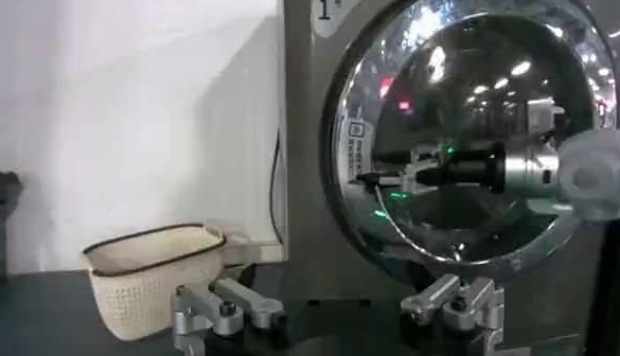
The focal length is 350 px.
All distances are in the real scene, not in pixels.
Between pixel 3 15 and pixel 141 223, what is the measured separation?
0.780 metres

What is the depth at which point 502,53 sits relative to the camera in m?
0.651

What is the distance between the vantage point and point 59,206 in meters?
1.252

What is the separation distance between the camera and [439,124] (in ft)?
2.149

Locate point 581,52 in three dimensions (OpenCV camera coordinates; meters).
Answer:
(0.502, -0.232, 0.636)

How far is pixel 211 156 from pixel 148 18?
501 millimetres

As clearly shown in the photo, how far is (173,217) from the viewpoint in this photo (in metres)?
1.306

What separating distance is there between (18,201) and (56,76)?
45.6cm

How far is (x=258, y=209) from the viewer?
134.7 centimetres

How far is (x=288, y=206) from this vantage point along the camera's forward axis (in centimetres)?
65.0

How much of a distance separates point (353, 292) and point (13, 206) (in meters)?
1.251

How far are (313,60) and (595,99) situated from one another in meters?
0.549

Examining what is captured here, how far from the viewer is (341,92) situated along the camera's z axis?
58.5cm

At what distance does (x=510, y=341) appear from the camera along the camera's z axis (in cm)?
81.7

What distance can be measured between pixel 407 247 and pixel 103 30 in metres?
1.204

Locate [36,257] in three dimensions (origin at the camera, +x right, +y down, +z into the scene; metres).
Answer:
(-0.983, 0.289, 1.266)

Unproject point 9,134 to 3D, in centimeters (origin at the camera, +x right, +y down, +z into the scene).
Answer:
(-101.1, -14.7, 119.9)

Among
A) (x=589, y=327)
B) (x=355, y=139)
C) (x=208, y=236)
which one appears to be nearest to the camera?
(x=355, y=139)

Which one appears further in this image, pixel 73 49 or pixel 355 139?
pixel 73 49

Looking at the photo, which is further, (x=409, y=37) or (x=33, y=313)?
(x=33, y=313)

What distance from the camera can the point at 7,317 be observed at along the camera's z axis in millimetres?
1029

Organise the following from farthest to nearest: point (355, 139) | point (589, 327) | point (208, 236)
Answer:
point (208, 236), point (589, 327), point (355, 139)

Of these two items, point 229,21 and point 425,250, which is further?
point 229,21
